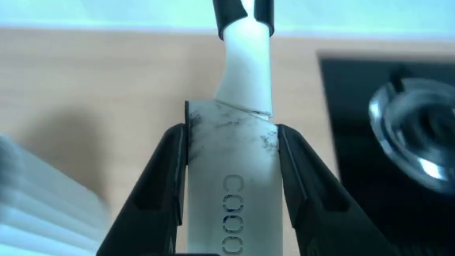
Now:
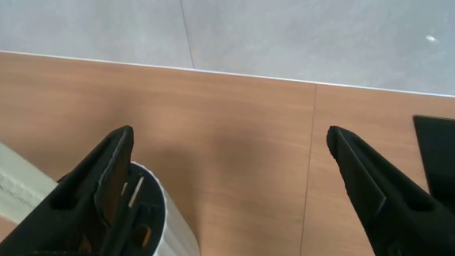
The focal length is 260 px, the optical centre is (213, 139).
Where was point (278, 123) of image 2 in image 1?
[190, 75]
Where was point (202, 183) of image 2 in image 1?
[108, 146]
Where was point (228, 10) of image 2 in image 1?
out of view
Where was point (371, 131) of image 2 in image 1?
[280, 76]
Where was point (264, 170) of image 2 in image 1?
hidden
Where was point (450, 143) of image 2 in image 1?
[348, 81]
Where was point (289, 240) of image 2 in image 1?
hidden
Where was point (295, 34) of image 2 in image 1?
out of view
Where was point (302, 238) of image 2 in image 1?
hidden
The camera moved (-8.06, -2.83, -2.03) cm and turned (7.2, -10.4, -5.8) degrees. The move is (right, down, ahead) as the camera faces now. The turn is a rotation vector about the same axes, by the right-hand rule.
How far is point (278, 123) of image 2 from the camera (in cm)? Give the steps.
Match in image 1: (190, 75)
Lens distortion: small
With the camera's turn undone = (190, 75) rotated by (-7.2, 10.4, 5.8) degrees = (242, 109)
Shift in x = 242 - 278 = -36 px
Pixels from centre = 242 - 213 = 29 px
Depth = (focal length * move right - pixels from centre * move ahead) / shift = (260 * (-8.06) - 29 * (-2.03)) / (-36) = (-2095.6 - (-58.87)) / (-36) = -2036.73 / (-36) = 56.6 cm
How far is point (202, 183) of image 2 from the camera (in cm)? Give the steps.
Match in image 1: (108, 146)
Lens distortion: small
With the camera's turn undone = (108, 146) rotated by (-7.2, 10.4, 5.8) degrees = (157, 170)
Shift in x = 157 - 202 = -45 px
Pixels from centre = 157 - 213 = -56 px
Depth = (focal length * move right - pixels from centre * move ahead) / shift = (260 * (-8.06) - (-56) * (-2.03)) / (-45) = (-2095.6 - 113.68) / (-45) = -2209.28 / (-45) = 49.1 cm
